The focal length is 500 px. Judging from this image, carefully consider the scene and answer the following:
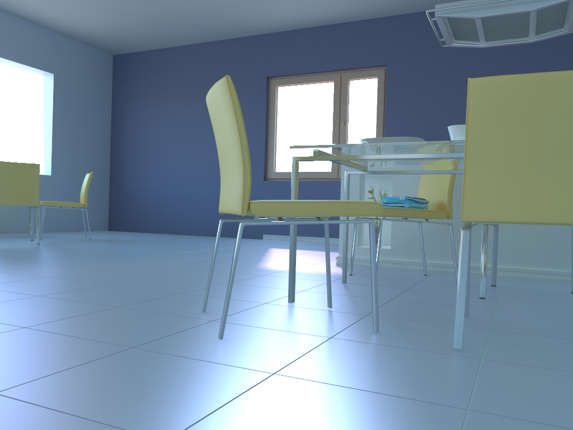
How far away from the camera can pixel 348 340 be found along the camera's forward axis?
1.35m

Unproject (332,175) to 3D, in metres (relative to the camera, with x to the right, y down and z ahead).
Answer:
(0.52, -0.45, 5.69)

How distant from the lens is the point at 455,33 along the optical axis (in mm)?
3400

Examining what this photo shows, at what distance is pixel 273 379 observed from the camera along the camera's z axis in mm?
1014

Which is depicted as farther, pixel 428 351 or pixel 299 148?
pixel 299 148

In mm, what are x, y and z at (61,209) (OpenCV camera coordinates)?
(-2877, -68, 6356)

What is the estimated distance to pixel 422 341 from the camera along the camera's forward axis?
4.47 ft

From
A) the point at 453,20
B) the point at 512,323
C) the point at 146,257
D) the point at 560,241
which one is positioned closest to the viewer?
the point at 512,323

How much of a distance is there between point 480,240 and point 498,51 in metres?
2.84

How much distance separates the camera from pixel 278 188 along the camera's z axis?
5.94 meters

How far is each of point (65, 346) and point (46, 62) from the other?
5861 mm

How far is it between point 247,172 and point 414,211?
1.36 meters

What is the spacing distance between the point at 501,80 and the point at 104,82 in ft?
21.9

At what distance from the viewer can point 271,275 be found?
2.68m

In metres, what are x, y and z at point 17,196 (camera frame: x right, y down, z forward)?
(-2.30, -0.16, 4.24)

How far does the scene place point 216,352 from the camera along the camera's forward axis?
120 centimetres

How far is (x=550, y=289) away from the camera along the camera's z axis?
246cm

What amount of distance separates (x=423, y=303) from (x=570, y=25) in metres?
2.33

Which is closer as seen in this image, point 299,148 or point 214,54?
point 299,148

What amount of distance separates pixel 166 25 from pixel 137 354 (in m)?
5.45

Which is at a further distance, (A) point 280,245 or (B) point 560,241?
(A) point 280,245

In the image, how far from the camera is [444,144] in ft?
5.31

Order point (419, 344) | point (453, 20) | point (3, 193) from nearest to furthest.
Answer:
point (419, 344), point (453, 20), point (3, 193)
